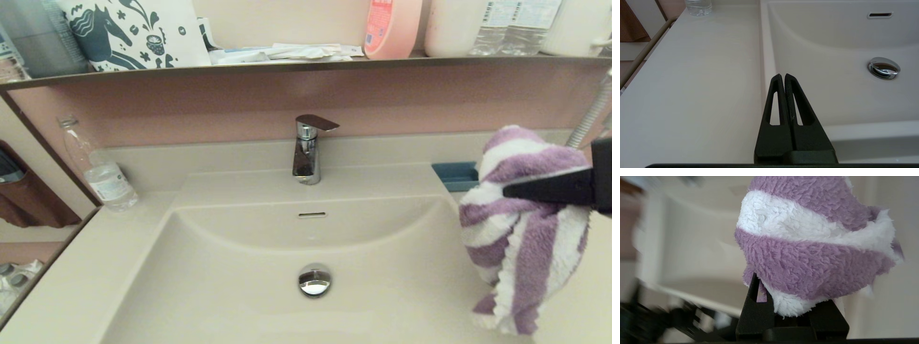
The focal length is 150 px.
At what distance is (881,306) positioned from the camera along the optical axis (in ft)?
0.936

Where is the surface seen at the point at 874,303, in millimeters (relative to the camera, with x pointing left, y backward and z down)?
(-206, -291, 85)

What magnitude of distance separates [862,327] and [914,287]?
0.118 m

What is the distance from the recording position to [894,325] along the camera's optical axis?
274 millimetres

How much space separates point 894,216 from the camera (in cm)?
28.0

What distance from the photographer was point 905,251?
0.270 m

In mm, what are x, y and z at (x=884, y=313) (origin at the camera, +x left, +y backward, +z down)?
(-220, -282, 101)

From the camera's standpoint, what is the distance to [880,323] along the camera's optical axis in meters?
0.285

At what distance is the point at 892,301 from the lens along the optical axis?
277 mm

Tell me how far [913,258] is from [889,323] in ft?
0.416

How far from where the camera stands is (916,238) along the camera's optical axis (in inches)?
10.31

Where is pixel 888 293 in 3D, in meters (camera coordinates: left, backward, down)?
(-0.226, -0.281, 0.063)

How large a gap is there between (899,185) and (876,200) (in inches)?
1.67

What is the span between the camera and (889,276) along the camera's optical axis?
281mm

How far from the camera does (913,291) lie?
0.264m
